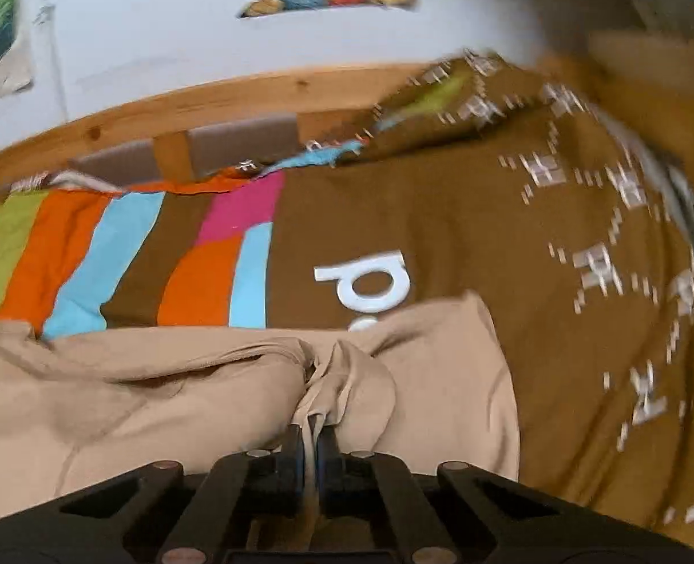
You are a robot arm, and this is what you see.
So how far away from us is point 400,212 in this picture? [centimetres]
around 35.4 cm
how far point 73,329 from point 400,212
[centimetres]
around 30.6 cm
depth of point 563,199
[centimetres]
around 28.5 cm
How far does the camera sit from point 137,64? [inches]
around 19.7 in
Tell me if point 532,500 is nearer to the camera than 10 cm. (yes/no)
yes
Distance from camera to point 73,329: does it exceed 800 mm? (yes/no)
no
